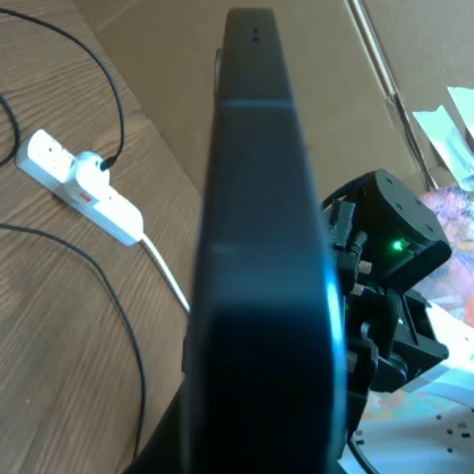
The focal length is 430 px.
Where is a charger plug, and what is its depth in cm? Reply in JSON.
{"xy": [70, 175], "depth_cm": 53.7}
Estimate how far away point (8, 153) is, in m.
0.508
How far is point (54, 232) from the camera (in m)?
0.523
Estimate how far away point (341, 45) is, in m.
0.755
